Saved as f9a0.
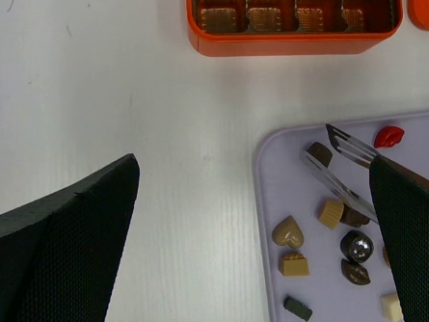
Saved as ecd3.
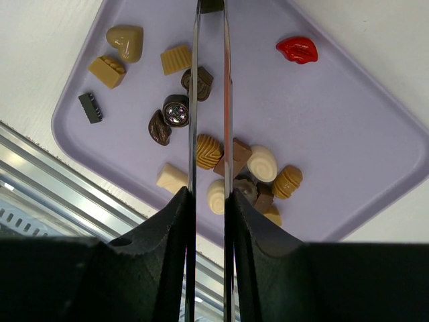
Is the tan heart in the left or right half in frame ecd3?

Left

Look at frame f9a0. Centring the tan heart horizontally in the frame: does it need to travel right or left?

Left

